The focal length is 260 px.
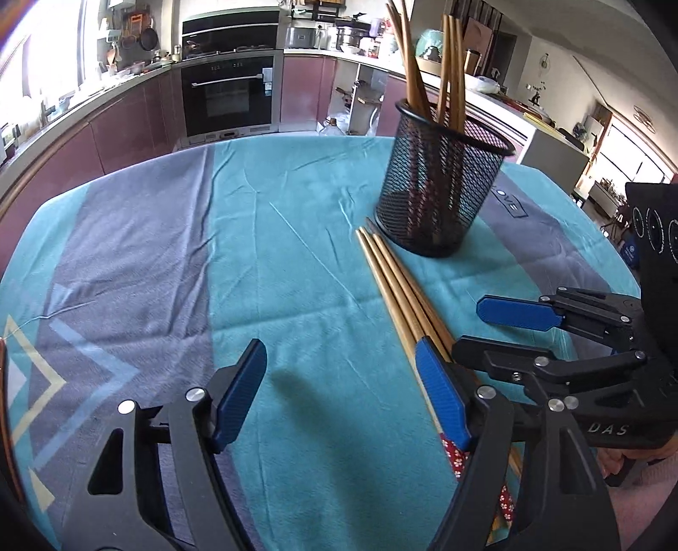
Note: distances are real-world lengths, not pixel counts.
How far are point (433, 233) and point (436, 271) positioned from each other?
2.7 cm

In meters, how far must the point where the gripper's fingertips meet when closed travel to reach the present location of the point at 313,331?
0.02

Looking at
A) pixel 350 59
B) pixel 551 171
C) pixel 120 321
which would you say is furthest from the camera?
pixel 350 59

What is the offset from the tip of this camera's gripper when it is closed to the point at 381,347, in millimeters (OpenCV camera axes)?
(22, 5, 6)

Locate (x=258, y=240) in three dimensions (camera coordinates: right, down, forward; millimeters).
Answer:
(-57, -23, 175)

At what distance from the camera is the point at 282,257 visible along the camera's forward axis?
6.60 inches

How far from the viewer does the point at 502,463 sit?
4.2 centimetres

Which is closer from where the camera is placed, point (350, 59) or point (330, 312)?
point (330, 312)

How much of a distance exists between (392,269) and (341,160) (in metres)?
0.15

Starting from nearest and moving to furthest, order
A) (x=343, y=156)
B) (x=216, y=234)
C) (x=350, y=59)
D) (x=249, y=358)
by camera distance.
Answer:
(x=249, y=358) < (x=216, y=234) < (x=343, y=156) < (x=350, y=59)

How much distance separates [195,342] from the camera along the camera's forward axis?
0.396ft

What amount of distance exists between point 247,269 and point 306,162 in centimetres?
14.7

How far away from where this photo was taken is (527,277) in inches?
7.51

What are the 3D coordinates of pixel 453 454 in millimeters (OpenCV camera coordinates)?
(55, 89, 97)

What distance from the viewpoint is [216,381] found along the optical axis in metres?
0.08

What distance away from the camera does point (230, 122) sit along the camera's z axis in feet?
5.78

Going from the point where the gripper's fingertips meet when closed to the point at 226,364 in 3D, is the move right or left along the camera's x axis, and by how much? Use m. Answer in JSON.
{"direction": "left", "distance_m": 0.057}

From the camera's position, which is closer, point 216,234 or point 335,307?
point 335,307

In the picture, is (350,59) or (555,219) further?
(350,59)

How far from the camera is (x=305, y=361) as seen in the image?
12.6cm

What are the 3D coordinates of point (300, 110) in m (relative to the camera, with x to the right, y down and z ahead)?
(-0.349, -1.409, 1.922)

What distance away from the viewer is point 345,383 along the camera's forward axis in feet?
0.40

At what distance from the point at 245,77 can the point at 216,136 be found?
569 millimetres

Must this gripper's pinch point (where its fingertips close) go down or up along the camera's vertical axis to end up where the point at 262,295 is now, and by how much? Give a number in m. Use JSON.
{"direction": "up", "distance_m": 0.022}

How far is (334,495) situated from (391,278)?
0.418 feet

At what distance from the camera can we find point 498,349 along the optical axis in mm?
102

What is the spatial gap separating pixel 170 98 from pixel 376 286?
218.2 cm
